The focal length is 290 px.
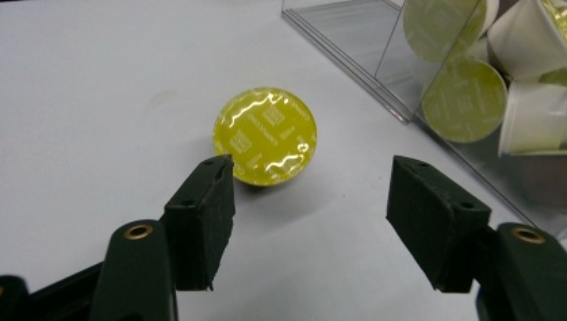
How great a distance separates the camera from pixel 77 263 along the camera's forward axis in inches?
7.14

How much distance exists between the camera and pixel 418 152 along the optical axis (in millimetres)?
289

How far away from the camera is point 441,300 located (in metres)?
0.20

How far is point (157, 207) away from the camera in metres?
0.21

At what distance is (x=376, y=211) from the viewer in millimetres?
236

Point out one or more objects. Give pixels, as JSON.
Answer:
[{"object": "shiny yellow-green foil lid", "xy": [264, 137]}]

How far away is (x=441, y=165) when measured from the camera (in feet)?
0.92

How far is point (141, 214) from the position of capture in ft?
0.68
